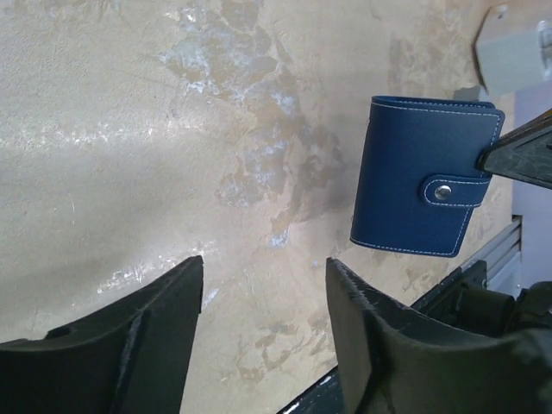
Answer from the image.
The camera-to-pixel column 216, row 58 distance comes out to 208 millimetres.
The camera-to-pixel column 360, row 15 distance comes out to 293 millimetres.
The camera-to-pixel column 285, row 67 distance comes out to 243 millimetres.
